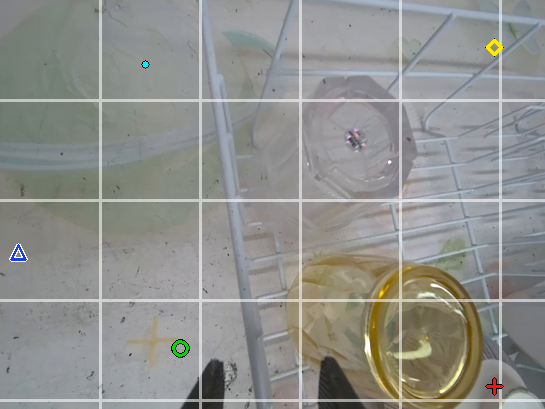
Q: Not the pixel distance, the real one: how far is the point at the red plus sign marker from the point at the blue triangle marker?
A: 12.5 inches.
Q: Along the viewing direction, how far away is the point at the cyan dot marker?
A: 9.5 inches.
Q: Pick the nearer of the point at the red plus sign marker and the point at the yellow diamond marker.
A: The point at the red plus sign marker.
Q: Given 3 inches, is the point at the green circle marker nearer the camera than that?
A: No.
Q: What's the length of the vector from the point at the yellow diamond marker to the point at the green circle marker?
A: 19.1 inches.
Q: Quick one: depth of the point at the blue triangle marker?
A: 7.5 inches.
